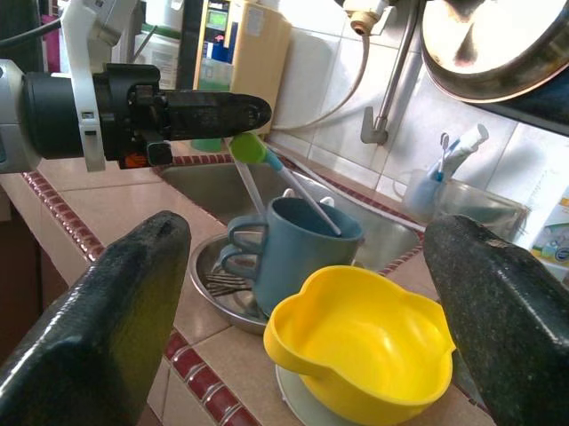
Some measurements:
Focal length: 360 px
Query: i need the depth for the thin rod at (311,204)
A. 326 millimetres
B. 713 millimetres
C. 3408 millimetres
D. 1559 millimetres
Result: A
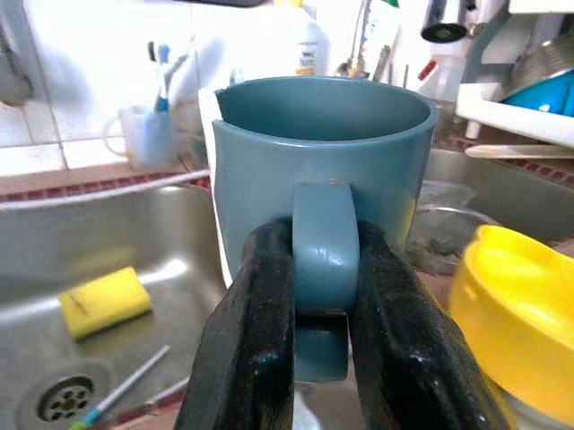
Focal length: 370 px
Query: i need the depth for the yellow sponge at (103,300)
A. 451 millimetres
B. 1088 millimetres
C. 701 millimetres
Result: A
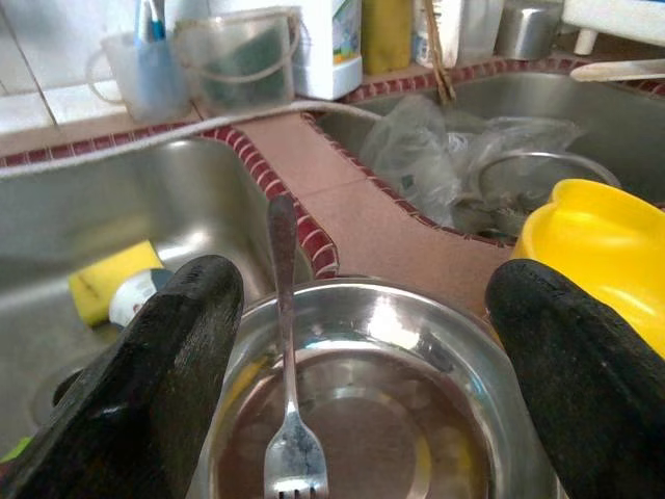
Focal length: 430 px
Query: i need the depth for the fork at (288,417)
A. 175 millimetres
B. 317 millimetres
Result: A
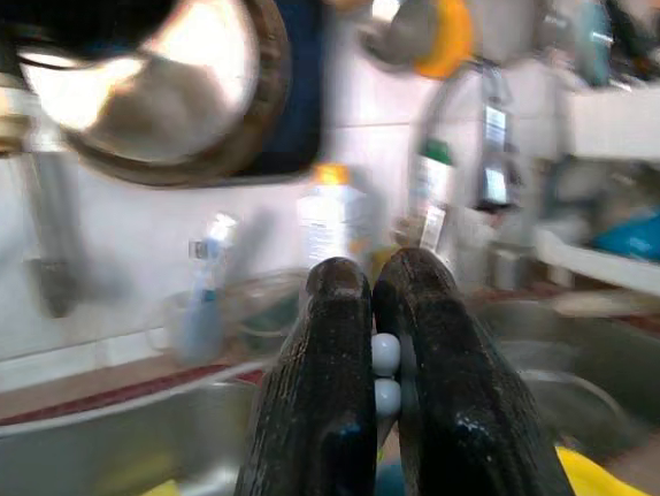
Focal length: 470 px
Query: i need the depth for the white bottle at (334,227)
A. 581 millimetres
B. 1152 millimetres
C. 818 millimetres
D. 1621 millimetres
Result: A
